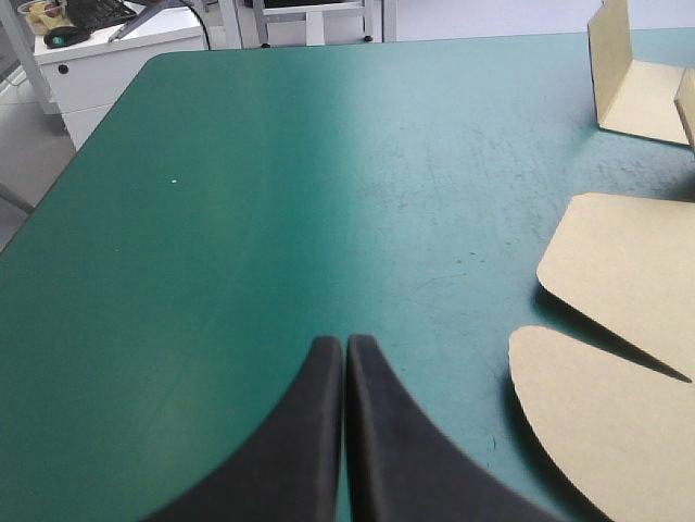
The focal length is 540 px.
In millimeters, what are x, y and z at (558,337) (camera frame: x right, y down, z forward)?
(132, 64, 333)

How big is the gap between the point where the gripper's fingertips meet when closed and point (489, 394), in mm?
212

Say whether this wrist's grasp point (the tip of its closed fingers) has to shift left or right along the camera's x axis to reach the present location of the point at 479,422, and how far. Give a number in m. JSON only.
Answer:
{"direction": "right", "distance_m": 0.073}

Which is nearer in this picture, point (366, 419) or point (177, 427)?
point (366, 419)

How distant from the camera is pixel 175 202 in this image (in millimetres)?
466

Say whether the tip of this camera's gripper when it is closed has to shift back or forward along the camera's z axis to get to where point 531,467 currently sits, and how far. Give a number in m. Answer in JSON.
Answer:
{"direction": "forward", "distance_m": 0.155}

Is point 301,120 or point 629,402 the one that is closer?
point 629,402

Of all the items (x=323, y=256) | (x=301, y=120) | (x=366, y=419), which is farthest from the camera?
(x=301, y=120)

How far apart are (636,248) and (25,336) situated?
427 mm

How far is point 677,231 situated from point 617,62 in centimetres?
25.2

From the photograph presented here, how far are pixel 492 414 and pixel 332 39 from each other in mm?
2125

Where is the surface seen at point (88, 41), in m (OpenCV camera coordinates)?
(-0.585, -0.442, 1.246)

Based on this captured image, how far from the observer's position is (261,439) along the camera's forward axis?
3.02 inches

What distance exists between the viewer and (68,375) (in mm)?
333

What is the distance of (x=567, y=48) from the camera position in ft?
2.227

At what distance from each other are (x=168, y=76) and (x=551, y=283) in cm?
52.4

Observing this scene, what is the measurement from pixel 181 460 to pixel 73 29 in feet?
4.137

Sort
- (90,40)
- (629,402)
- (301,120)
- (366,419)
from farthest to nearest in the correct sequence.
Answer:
(90,40) → (301,120) → (629,402) → (366,419)

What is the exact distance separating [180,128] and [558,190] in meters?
0.377

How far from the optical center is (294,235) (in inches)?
16.73

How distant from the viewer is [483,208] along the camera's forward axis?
43.8 cm

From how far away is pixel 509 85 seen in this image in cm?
60.8

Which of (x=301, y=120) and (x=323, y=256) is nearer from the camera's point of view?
(x=323, y=256)

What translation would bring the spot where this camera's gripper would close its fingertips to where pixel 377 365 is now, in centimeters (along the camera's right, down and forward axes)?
(0.5, -0.7, -1.9)

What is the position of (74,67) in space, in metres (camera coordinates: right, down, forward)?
(-0.626, -0.388, 1.265)

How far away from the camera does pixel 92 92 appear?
1.310 meters

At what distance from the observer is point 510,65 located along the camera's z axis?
0.646 metres
